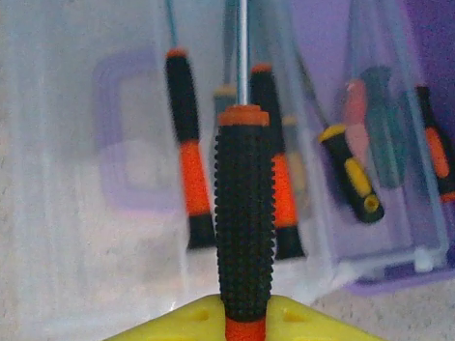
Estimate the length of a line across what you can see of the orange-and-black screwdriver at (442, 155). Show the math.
Physical span ≈ 9.6 cm
Endpoints: (427, 87), (453, 200)
Apparent span = √((453 - 427)² + (200 - 87)²) = 116 px
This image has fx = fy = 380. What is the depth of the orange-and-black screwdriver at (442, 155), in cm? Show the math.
Distance = focal length × physical span / apparent span = 380 × 9.6 / 116 = 31.4 cm
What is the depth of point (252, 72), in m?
0.181
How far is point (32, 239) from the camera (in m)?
0.261
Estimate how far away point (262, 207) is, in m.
0.078
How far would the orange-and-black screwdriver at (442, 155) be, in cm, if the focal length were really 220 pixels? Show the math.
Distance = focal length × physical span / apparent span = 220 × 9.6 / 116 = 18.2 cm
